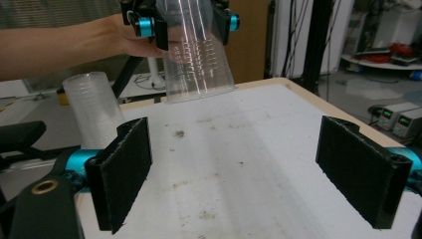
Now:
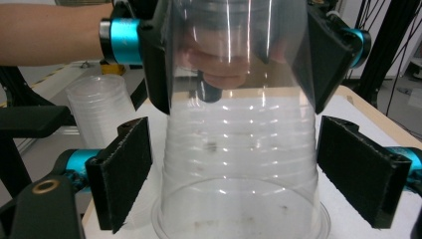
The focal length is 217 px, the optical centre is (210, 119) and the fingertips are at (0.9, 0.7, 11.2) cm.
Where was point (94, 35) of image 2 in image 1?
[82, 45]
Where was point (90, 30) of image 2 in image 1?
[78, 41]
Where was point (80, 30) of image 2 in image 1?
[69, 43]
